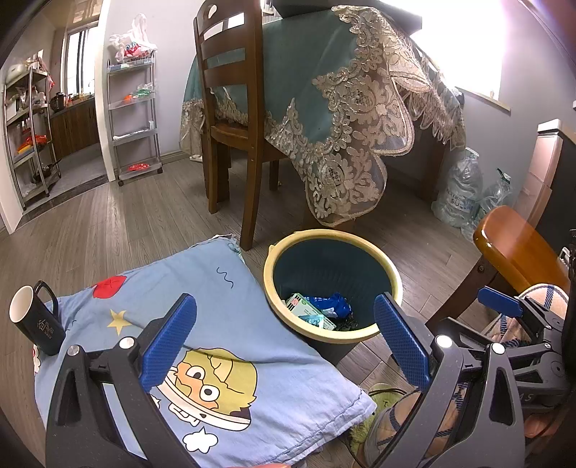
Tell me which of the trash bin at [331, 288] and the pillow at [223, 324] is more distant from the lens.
The trash bin.
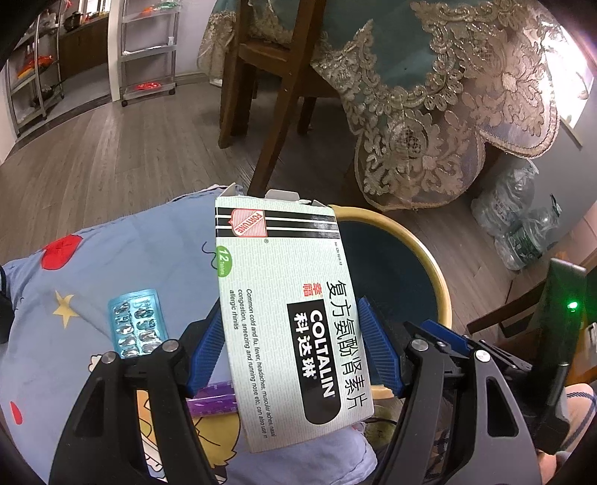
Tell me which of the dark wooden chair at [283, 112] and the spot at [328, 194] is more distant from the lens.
The spot at [328, 194].
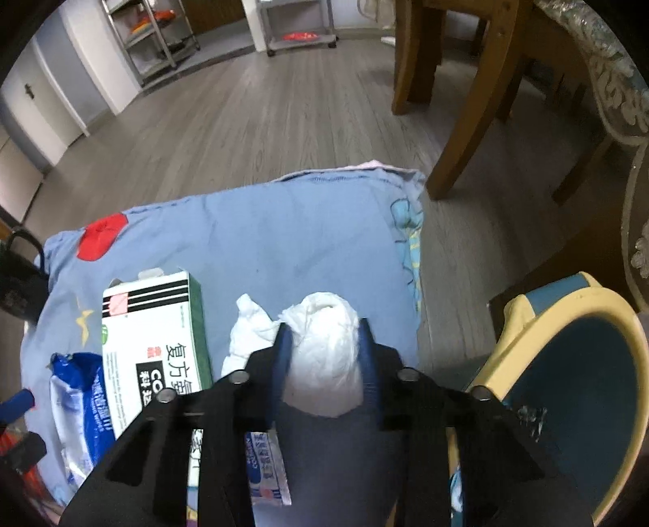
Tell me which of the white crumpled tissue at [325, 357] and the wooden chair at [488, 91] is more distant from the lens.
The wooden chair.
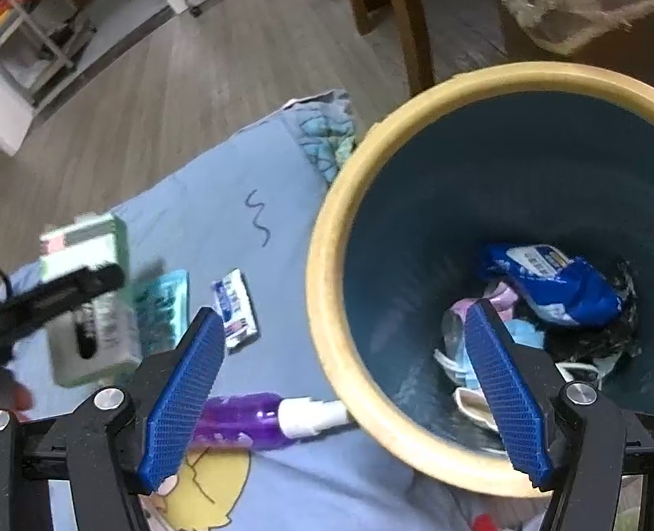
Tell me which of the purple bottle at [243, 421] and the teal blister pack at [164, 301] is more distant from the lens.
The teal blister pack.
